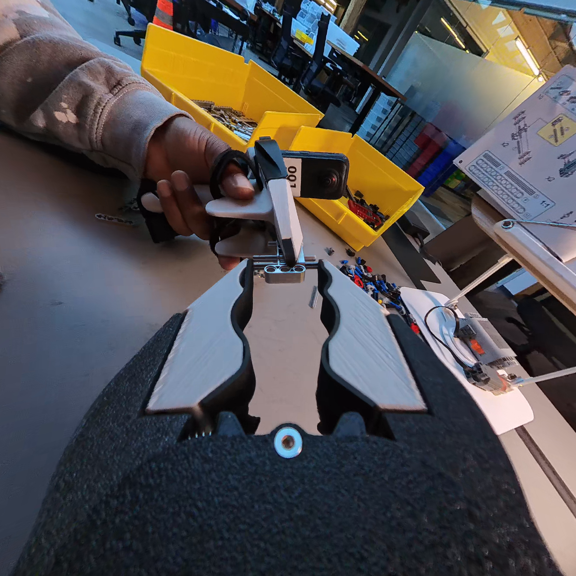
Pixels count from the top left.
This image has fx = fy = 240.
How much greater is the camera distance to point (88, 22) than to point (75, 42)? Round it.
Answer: Approximately 199 cm.
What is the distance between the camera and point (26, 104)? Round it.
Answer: 21 cm or so.
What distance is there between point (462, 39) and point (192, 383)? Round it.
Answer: It comes to 631 cm.
